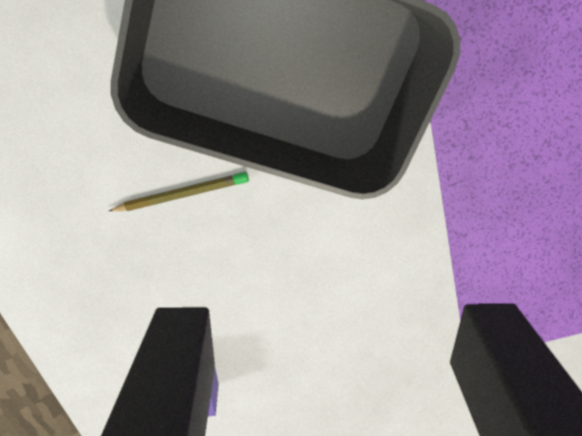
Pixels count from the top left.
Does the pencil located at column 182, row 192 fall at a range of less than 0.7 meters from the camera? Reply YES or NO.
YES.
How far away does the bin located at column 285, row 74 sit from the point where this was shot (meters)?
Approximately 0.305 meters.
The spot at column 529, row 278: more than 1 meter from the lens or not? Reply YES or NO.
NO.
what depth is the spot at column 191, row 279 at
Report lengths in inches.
Roughly 15.0 inches from the viewpoint.
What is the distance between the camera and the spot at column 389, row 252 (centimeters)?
About 38.0 centimeters.
